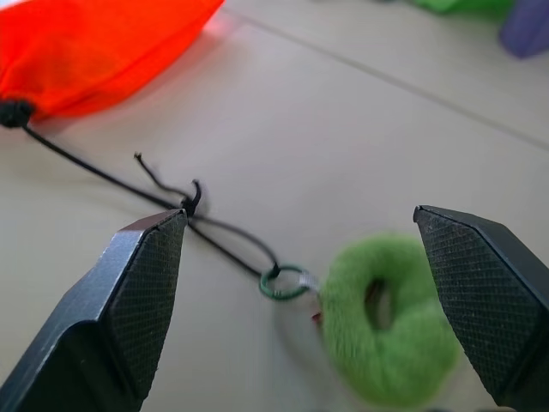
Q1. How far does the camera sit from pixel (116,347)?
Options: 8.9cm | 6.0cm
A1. 6.0cm

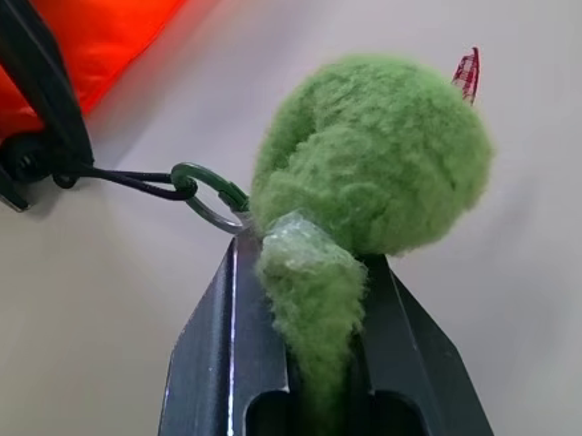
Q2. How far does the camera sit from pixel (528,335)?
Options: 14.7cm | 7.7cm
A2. 14.7cm

